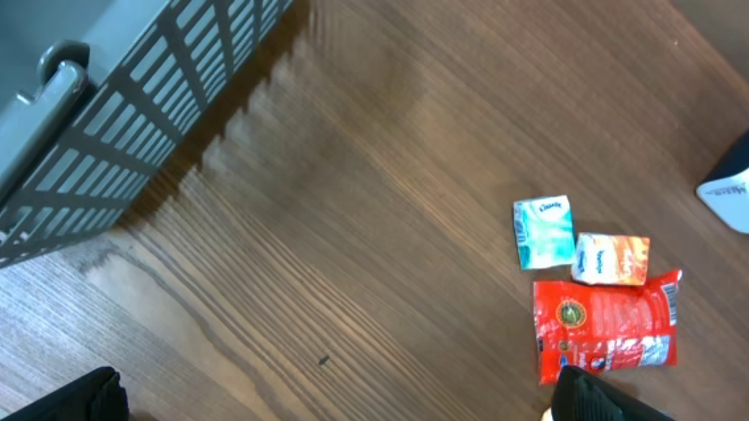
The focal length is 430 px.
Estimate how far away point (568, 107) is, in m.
0.471
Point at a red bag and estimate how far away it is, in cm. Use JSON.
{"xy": [605, 325], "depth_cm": 44.6}
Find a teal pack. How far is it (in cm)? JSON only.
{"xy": [543, 222], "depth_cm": 43.8}
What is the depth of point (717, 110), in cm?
49.2
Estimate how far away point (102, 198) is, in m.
0.300
